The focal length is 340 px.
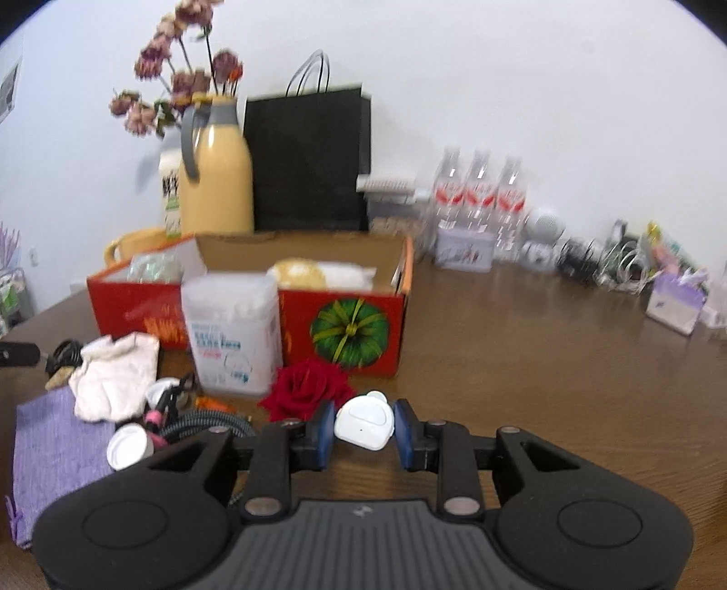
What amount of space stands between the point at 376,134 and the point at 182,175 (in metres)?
0.39

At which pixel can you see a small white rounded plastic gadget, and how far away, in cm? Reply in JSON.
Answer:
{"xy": [363, 427], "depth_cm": 12.1}

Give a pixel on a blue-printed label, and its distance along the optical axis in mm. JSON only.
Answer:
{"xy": [234, 336], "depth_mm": 205}

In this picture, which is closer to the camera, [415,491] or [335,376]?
[415,491]

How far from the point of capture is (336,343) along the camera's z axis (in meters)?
0.25

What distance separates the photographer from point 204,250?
0.47 metres

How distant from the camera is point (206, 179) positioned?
47.0cm

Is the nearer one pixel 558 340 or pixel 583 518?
pixel 583 518

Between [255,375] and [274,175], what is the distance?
512 millimetres

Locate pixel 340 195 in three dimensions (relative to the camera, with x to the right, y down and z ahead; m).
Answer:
(-0.043, -0.240, 0.581)

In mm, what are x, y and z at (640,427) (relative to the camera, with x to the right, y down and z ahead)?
(221, 80, 194)

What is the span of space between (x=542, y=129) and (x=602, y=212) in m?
0.23

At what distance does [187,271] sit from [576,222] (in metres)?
0.76

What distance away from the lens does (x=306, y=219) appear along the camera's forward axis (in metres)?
0.61

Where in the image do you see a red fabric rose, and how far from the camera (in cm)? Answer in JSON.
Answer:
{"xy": [309, 387], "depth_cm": 19.7}

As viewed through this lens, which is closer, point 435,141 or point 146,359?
point 146,359

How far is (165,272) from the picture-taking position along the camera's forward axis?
0.32m

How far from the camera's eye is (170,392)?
0.620 ft

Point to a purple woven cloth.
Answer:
(49, 449)

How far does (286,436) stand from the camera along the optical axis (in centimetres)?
8.8

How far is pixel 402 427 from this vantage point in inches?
4.42
